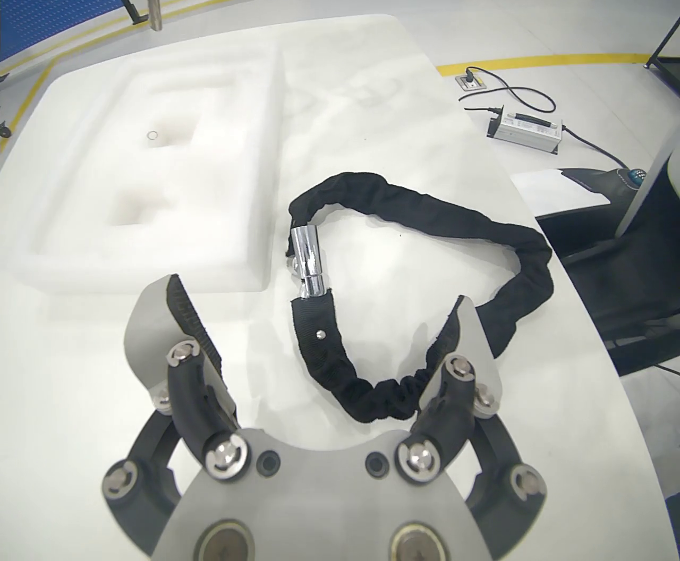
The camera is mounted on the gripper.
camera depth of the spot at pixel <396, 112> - 11 in
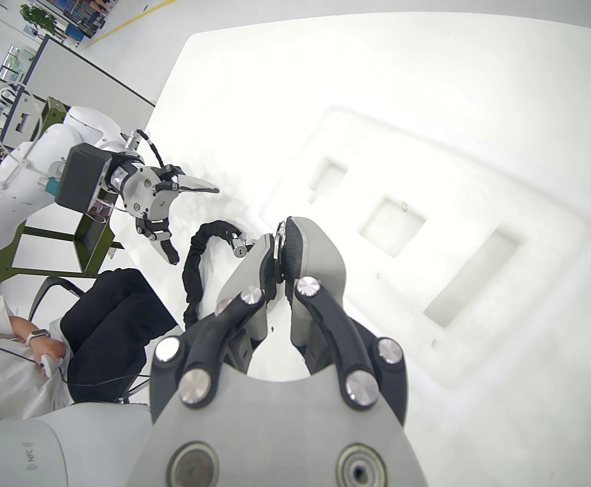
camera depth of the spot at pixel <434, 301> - 8 in
